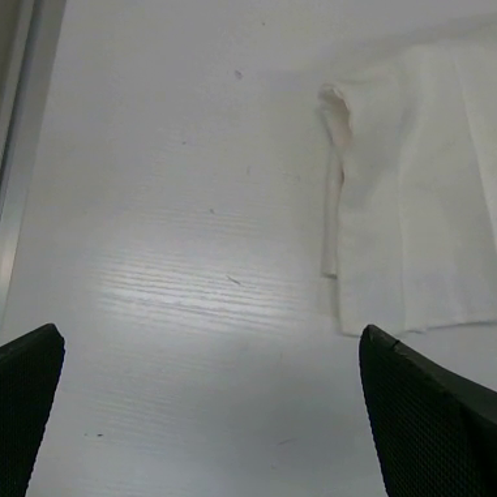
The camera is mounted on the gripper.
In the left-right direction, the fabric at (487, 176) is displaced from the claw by 21.0 cm right.
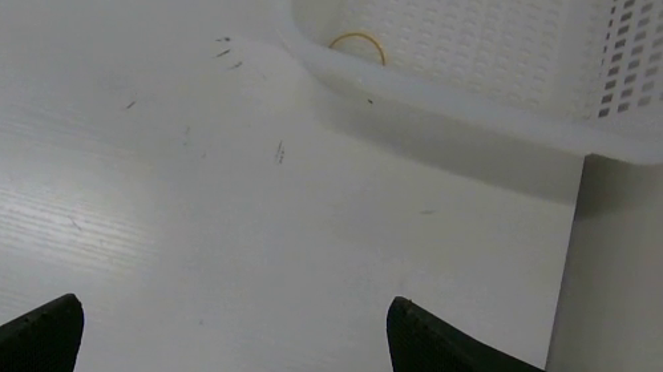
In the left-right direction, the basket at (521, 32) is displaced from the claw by 21.2 cm right.
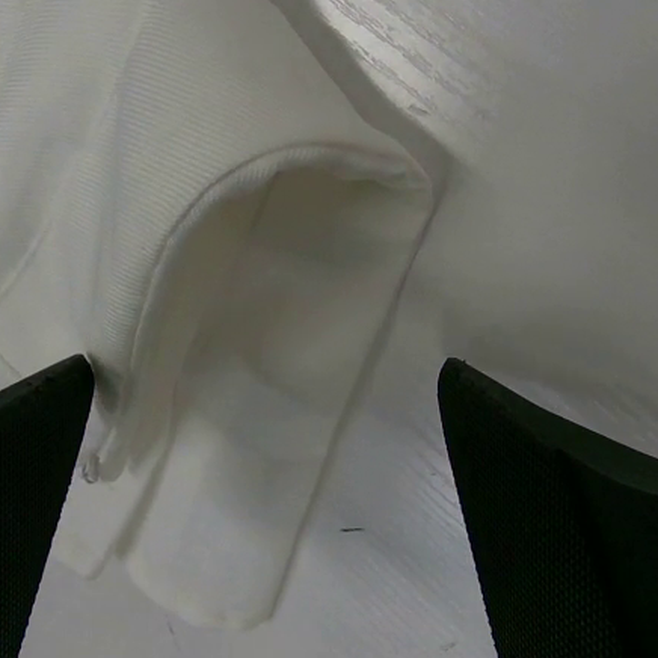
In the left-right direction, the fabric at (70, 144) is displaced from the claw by 4.6 cm left.
